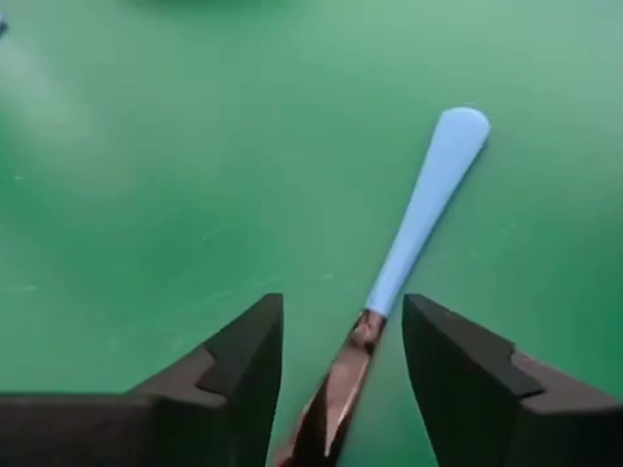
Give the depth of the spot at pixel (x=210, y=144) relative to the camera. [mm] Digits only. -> 198
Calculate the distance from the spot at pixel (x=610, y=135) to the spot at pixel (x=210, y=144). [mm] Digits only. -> 174
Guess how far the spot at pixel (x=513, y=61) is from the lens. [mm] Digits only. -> 204
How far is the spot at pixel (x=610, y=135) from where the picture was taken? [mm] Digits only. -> 177
